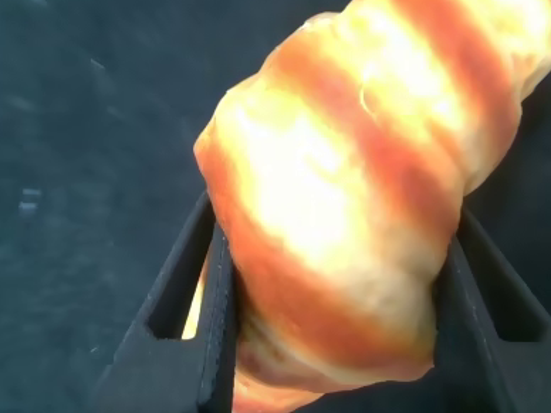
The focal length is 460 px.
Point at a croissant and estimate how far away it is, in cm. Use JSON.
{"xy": [350, 142], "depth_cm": 8.7}
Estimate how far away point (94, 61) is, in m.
0.16
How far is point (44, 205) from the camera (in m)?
0.18
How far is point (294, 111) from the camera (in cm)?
8.9
